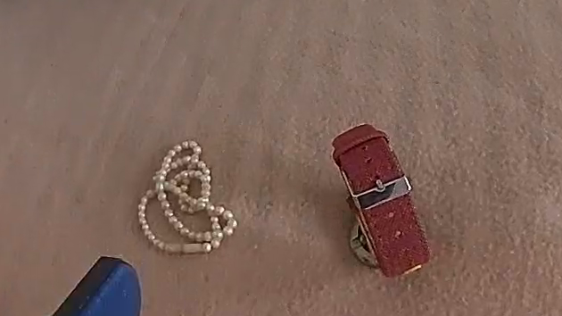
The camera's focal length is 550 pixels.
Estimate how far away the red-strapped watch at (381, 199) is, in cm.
18.9
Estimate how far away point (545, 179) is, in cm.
23.6
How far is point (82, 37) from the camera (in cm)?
35.5
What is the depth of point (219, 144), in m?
0.274
